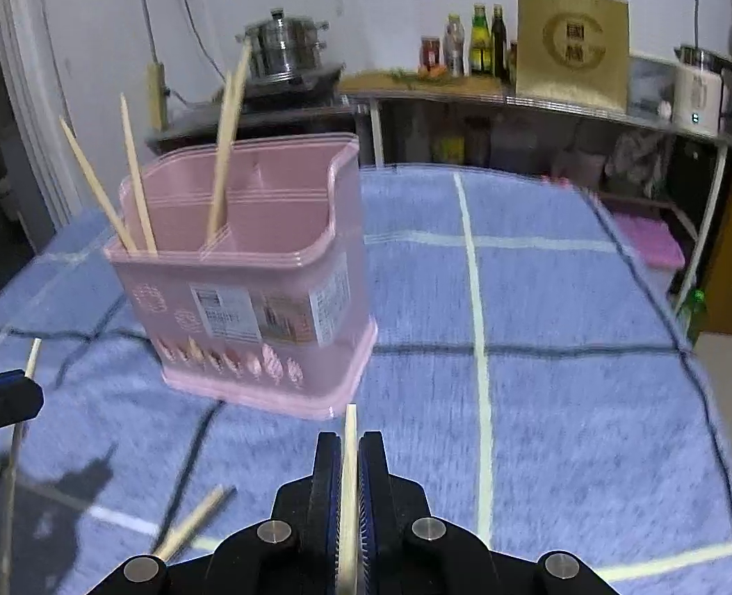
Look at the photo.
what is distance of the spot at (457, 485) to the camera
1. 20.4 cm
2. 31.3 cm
1
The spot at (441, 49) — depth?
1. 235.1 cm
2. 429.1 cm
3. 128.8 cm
3
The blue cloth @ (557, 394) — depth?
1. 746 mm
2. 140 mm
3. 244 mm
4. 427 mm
3
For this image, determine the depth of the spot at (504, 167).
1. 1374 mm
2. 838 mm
1
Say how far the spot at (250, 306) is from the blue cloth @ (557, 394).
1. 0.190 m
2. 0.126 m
1
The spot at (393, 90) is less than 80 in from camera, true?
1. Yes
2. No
1
